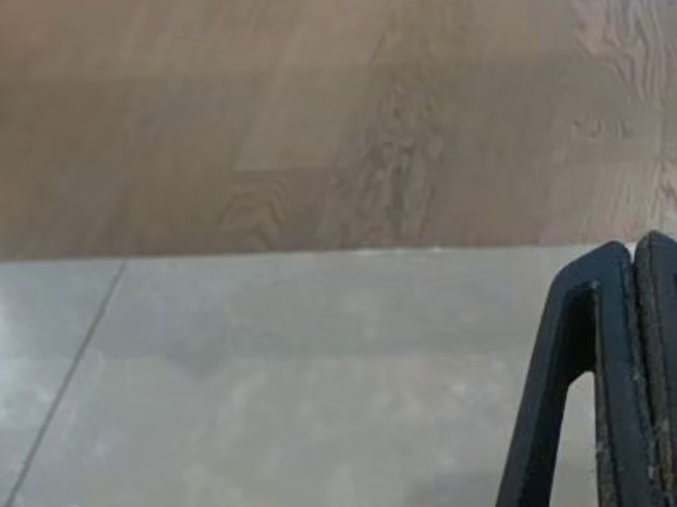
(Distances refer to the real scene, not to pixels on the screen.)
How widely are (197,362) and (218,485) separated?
152mm

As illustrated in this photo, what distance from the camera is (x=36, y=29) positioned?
164.3 cm

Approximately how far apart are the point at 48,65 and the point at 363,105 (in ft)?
1.563

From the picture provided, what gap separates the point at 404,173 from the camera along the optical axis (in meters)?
1.231

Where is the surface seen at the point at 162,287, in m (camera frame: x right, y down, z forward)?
(-0.177, 0.038, 1.195)

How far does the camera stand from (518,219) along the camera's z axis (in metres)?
1.133

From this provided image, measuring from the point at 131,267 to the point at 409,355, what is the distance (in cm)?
34.9

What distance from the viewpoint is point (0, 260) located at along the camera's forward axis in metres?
1.294

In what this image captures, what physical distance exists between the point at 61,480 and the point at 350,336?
29.1cm

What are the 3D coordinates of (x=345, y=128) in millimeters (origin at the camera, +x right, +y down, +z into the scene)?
(13, -145, 1317)

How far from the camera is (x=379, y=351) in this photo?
1055 millimetres

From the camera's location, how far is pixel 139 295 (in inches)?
47.05

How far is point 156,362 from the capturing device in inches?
44.09

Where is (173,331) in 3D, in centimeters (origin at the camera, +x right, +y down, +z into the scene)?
(-15.9, 8.1, 114.5)

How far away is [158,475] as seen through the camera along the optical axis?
1.019 meters

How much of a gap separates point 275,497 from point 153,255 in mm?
367

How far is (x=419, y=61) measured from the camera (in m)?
1.373

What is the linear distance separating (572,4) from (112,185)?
23.82 inches
